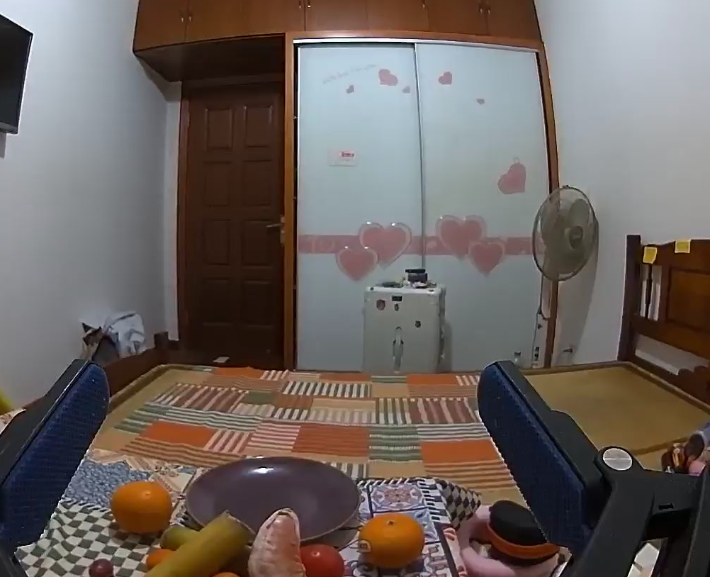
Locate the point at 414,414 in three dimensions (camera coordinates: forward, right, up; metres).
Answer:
(1.227, 0.176, -0.363)

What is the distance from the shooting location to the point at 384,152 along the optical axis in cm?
232.6

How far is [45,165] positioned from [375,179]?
5.537ft

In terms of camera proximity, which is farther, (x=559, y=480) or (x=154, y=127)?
(x=154, y=127)

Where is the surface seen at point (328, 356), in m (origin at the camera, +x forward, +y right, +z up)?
(2.437, -0.143, -0.383)

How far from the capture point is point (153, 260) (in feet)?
9.13

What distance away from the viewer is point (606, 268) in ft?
5.96

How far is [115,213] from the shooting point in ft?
7.29

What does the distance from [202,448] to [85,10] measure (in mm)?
2174

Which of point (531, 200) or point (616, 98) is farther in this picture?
point (531, 200)

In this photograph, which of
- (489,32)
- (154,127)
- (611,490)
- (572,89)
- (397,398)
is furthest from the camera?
(154,127)

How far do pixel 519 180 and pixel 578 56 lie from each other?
2.579 ft

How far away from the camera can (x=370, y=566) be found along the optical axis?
0.37 metres

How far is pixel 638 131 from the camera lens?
145.7cm

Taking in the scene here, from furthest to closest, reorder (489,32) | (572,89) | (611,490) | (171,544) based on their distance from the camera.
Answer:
(489,32) > (572,89) > (171,544) > (611,490)

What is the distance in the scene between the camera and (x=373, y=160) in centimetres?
233.3

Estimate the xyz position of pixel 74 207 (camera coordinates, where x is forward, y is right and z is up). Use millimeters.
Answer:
(1806, -1365, 378)

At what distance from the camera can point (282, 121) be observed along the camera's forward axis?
113.00 inches

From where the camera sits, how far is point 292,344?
2418mm

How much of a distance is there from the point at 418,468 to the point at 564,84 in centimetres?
214.1

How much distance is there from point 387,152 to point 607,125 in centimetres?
119.8

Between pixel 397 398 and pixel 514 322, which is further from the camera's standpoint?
pixel 514 322

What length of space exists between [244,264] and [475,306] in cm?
158.5
